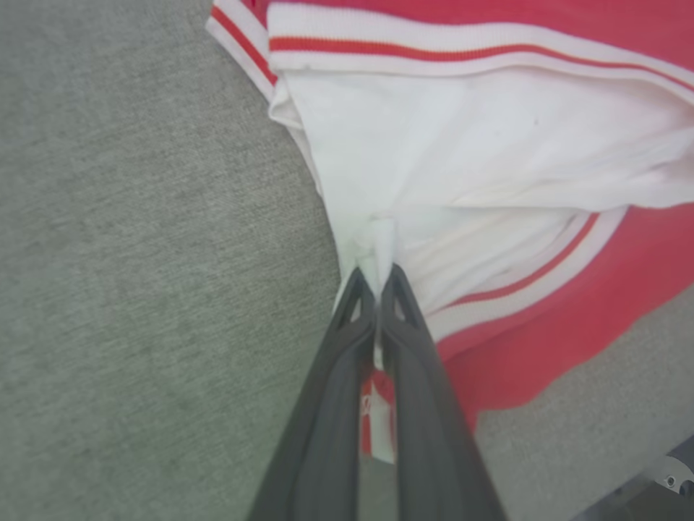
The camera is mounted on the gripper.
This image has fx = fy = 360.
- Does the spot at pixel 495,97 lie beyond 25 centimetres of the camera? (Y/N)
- N
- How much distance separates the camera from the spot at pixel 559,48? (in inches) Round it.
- 4 inches
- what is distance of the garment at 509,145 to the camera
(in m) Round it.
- 0.12 metres
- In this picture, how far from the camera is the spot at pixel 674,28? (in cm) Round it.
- 13 centimetres
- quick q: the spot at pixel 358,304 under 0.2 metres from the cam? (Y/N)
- Y
